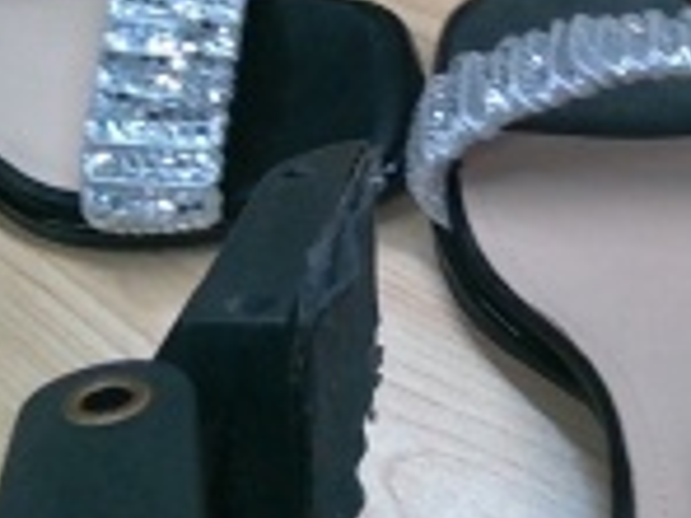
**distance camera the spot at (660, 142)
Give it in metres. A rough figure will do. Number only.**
0.22

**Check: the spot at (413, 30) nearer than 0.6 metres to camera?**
yes

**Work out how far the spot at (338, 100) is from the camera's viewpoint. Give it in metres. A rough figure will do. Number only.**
0.25

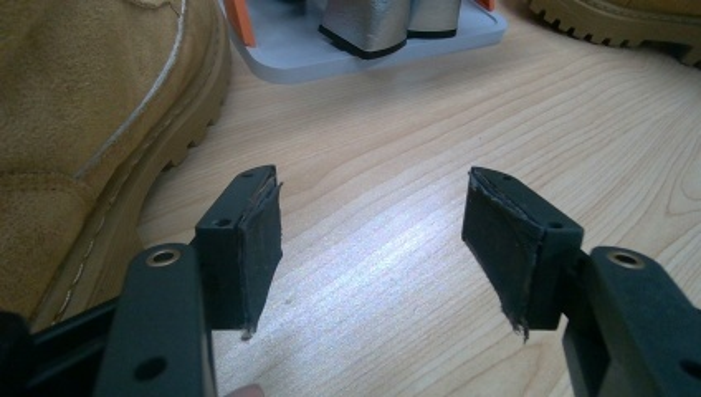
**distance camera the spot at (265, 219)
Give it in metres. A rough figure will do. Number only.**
0.09

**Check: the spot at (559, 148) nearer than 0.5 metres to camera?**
yes

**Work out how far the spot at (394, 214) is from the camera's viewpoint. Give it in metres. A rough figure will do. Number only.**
0.19

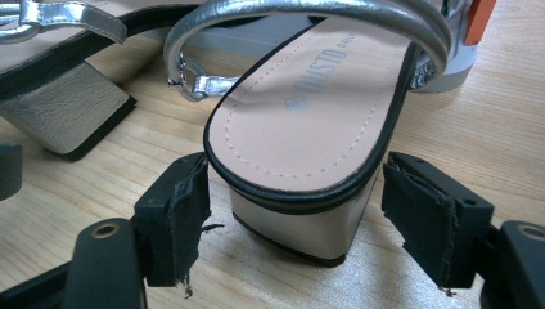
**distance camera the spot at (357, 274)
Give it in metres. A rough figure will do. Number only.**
0.10

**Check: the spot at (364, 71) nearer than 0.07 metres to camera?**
no

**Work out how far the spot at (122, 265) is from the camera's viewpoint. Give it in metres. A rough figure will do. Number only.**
0.05

